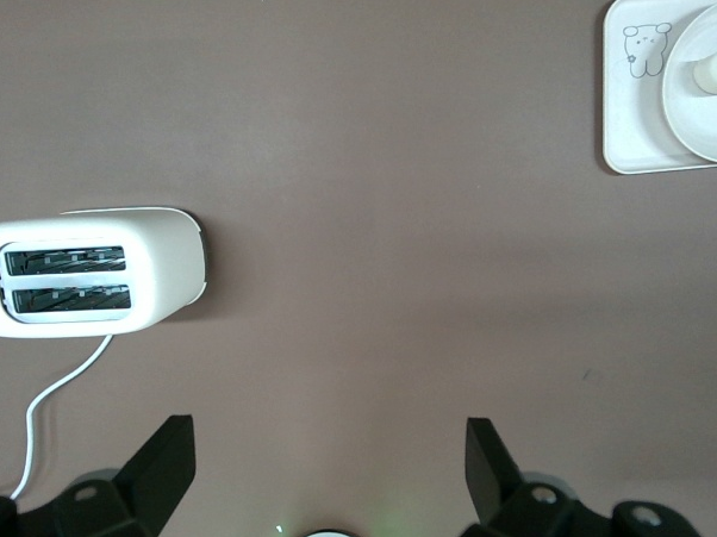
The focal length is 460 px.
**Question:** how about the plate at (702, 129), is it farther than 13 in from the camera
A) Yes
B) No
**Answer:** A

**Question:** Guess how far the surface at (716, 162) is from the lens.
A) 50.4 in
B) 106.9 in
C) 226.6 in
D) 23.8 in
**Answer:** D

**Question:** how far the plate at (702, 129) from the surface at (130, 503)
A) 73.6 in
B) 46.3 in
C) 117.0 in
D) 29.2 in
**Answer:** D

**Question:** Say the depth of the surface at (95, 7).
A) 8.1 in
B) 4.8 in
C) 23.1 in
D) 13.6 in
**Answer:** C

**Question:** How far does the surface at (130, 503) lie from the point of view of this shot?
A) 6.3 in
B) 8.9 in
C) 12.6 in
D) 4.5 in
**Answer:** D

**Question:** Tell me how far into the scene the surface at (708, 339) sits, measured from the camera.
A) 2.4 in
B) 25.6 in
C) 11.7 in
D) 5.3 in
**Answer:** B

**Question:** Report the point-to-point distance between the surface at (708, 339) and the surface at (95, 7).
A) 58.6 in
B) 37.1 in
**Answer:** B

